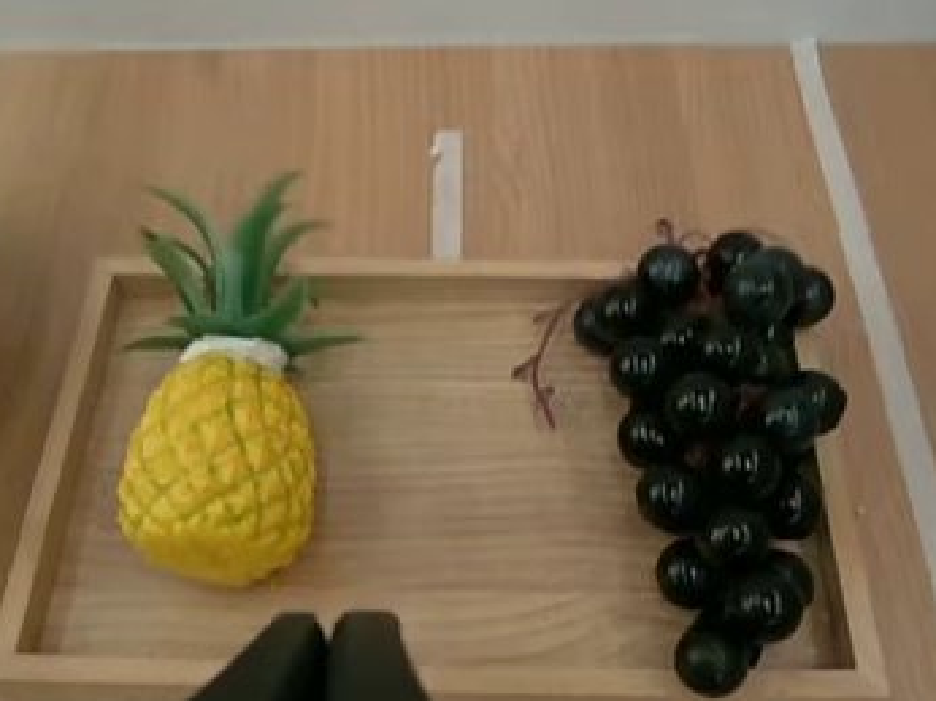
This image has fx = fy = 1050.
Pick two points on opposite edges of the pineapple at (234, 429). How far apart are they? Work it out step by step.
Actual size ≈ 12.3 cm
Edges: (219, 582), (257, 197)
Size in the image = √((257 − 219)² + (582 − 197)²) = 387 px
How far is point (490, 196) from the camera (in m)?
0.44
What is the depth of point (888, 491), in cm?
35.8
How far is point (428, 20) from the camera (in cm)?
48.2
